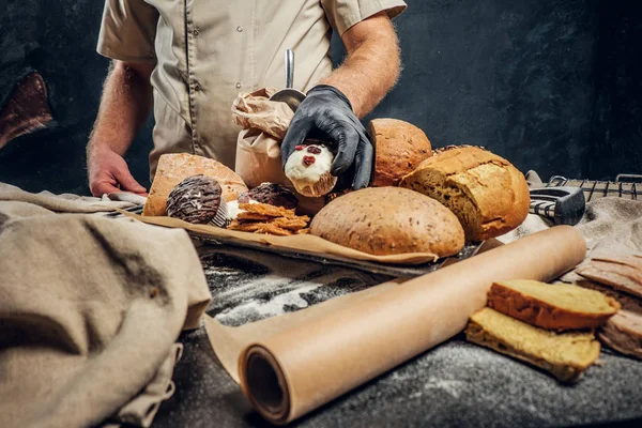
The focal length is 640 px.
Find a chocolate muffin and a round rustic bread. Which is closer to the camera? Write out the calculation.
Chocolate muffin: at (198, 201), depth ≈ 83.1 cm
Round rustic bread: at (390, 223), depth ≈ 70.6 cm
Depths: 70.6 < 83.1
Answer: round rustic bread
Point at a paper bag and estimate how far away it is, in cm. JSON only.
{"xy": [264, 143], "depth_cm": 91.4}
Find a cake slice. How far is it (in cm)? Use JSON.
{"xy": [534, 344], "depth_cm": 54.3}
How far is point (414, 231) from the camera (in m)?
0.70
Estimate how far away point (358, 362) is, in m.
0.51
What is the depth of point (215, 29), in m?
1.15
